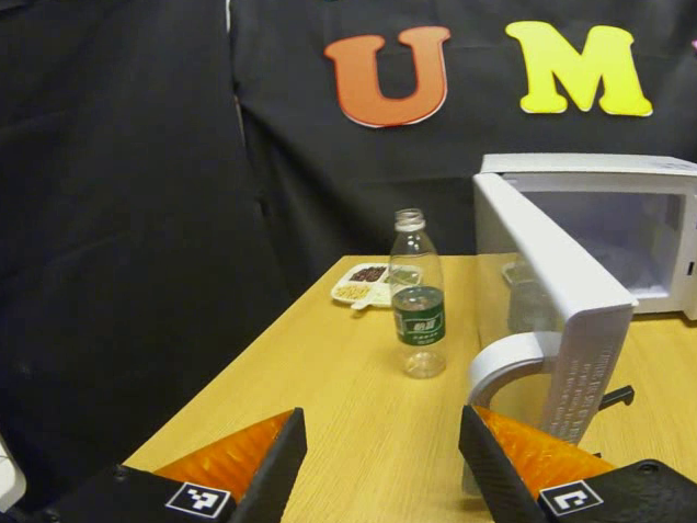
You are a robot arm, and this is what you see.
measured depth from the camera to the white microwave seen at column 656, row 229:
38.5 cm
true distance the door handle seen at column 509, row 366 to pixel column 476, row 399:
2.6 cm
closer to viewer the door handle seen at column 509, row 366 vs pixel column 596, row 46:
the door handle seen at column 509, row 366
